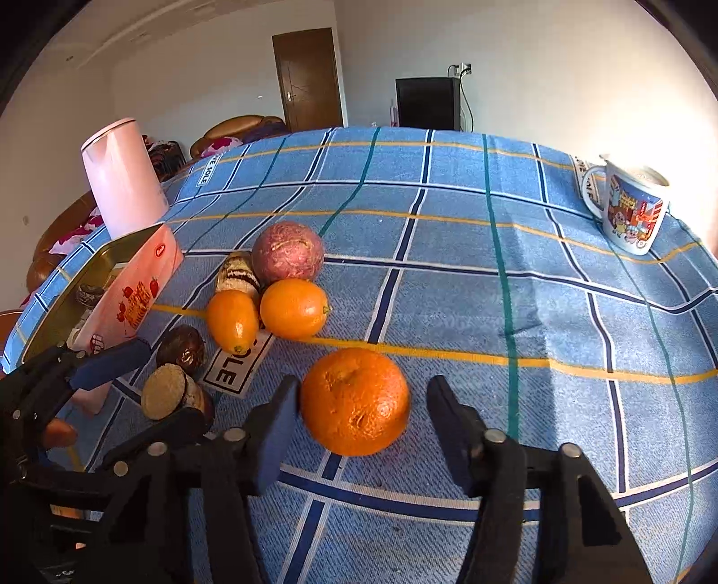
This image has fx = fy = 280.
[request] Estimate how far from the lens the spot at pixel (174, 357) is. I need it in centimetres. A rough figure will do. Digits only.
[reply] 13
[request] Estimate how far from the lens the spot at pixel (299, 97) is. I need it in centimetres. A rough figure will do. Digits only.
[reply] 315
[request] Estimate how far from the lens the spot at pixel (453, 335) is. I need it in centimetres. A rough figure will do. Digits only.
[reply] 15
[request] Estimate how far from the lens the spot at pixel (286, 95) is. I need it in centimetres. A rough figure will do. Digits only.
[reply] 306
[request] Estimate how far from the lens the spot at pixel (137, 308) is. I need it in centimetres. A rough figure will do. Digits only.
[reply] 18
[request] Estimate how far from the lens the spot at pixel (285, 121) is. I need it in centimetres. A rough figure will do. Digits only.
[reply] 335
